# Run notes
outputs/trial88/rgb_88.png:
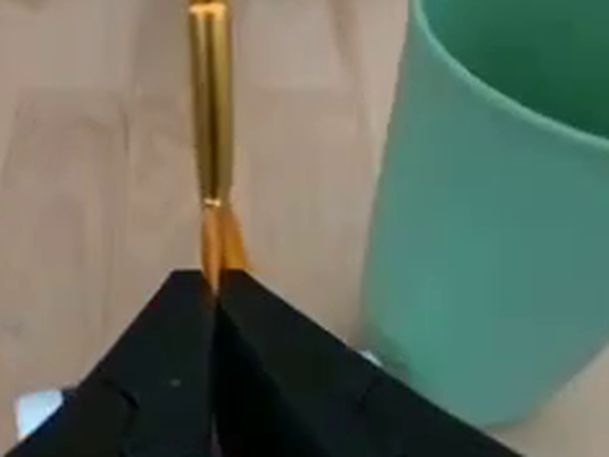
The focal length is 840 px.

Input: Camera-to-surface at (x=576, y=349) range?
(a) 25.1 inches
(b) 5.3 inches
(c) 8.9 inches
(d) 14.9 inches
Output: (c) 8.9 inches
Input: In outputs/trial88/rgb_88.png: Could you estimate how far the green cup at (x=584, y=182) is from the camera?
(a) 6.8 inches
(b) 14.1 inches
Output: (a) 6.8 inches
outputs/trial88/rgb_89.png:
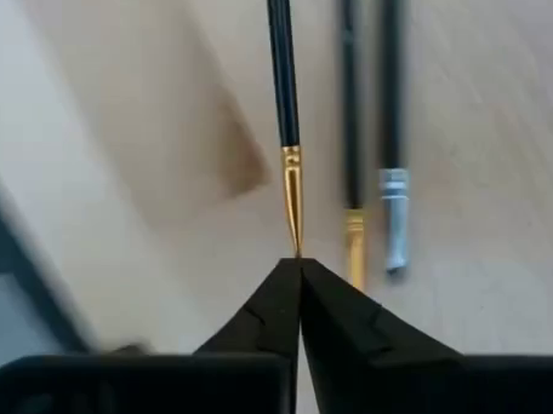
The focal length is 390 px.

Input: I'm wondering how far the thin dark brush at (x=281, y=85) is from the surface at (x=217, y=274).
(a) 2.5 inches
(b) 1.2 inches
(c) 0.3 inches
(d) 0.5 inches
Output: (a) 2.5 inches
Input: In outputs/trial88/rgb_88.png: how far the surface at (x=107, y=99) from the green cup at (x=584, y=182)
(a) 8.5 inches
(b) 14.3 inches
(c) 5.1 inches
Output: (a) 8.5 inches
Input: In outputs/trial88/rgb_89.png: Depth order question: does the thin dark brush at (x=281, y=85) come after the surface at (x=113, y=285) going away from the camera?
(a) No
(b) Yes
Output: (a) No
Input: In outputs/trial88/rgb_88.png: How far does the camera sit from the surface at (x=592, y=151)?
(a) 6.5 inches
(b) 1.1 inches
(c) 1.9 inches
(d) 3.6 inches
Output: (a) 6.5 inches
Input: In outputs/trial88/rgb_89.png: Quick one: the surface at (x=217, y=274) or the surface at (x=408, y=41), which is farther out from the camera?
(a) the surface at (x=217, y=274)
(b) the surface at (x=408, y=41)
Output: (a) the surface at (x=217, y=274)
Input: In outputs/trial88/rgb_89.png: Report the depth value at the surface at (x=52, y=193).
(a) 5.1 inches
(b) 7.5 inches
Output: (a) 5.1 inches
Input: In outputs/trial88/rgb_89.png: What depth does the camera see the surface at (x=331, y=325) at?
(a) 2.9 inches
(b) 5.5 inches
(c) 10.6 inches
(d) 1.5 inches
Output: (a) 2.9 inches
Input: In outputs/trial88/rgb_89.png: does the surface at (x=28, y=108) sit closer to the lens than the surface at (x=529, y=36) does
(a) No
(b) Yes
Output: (a) No
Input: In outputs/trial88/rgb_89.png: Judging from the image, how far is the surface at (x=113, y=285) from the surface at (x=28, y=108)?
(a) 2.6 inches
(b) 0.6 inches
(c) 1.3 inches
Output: (a) 2.6 inches
